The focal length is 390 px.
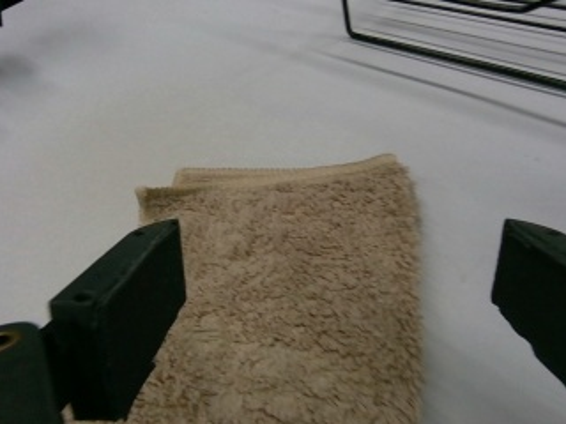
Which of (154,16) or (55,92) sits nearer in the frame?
(55,92)

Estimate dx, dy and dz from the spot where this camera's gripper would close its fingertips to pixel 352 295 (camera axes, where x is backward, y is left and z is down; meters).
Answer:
(-0.037, -0.013, 0.024)

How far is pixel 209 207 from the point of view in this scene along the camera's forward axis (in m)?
0.189

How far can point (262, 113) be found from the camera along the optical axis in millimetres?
251

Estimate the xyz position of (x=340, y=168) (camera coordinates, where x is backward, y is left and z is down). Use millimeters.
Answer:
(-187, -28, -21)

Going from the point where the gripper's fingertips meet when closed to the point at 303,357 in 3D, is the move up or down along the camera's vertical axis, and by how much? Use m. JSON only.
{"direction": "down", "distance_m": 0.044}

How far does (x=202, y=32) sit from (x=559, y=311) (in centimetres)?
34.9

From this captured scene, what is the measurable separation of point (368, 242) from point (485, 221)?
0.054 meters

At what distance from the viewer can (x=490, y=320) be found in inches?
5.49

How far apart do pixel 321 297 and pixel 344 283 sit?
0.011 metres

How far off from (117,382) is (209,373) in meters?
0.077

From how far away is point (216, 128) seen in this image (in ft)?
0.832

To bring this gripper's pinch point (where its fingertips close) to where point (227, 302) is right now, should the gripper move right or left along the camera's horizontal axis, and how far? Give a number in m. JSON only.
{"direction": "left", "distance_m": 0.037}

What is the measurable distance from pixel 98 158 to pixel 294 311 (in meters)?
0.187

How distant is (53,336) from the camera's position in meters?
0.065

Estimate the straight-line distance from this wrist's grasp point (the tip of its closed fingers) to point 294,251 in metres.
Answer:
0.054

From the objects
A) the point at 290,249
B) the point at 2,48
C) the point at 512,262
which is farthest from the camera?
the point at 2,48

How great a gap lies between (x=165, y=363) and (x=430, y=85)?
0.207 m

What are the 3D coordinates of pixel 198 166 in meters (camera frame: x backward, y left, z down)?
(-0.233, 0.050, -0.027)

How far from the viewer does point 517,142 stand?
188 millimetres

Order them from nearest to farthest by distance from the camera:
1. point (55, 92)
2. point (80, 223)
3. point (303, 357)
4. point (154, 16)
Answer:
point (303, 357) < point (80, 223) < point (55, 92) < point (154, 16)

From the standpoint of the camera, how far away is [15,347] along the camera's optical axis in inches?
2.38

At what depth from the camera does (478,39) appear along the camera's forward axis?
0.809ft

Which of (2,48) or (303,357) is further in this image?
(2,48)

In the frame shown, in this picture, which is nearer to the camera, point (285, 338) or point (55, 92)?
point (285, 338)

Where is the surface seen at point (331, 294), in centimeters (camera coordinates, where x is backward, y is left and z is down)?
(-15.0, -1.9, 3.2)

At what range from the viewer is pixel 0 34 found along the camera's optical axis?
0.456m
